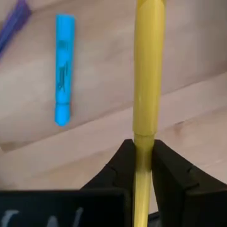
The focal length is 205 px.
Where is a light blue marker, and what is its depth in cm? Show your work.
Pixel: (64, 68)
Edges: (63, 126), (65, 15)
Span in pixels = √((65 - 63)² + (126 - 15)²) = 111 px
Actual span ≈ 12.0 cm
Distance = focal length · actual span / span in pixels = 205 · 12.0 / 111 = 22.2 cm
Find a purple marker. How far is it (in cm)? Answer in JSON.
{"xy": [7, 34], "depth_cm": 20.4}
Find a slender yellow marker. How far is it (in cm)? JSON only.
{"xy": [147, 88], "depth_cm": 8.0}
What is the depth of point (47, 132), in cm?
25.9
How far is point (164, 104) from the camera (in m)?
0.264
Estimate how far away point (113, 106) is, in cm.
25.7
